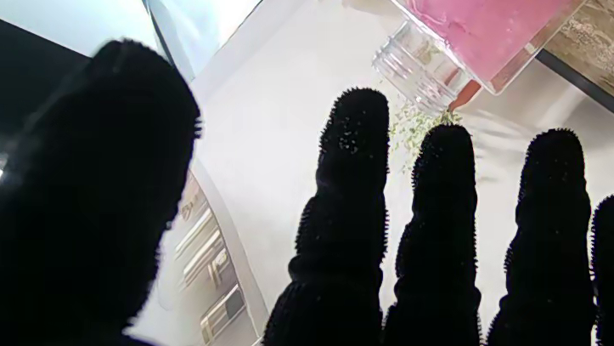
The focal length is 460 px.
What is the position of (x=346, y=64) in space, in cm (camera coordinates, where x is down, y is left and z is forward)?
(-21.6, -8.0, 91.6)

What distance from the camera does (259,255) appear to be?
883 mm

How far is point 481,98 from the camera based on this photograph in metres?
0.69

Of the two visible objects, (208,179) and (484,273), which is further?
(208,179)

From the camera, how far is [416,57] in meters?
0.21

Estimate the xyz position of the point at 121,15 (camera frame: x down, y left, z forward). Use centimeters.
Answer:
(-114.8, 130.9, 364.3)

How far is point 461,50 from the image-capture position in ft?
0.65

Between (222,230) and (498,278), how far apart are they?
0.56m

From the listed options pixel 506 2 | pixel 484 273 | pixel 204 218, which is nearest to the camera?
pixel 506 2

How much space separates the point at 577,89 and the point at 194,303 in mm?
775

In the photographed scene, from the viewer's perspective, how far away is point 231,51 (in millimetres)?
1205

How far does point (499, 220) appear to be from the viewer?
0.61m

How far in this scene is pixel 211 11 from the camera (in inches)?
94.36

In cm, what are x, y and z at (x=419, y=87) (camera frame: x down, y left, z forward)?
(-4.1, -5.5, 21.8)

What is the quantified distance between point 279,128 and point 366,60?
22.9 centimetres

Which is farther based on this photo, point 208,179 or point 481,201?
point 208,179

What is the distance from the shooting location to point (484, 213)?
632 mm

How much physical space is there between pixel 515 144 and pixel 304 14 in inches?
24.34

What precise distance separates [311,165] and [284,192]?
7.2cm

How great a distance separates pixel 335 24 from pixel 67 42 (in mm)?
3521

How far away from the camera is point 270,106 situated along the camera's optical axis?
1022mm

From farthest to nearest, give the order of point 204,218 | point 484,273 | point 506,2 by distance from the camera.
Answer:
point 204,218 > point 484,273 > point 506,2

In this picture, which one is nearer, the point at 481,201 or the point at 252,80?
the point at 481,201
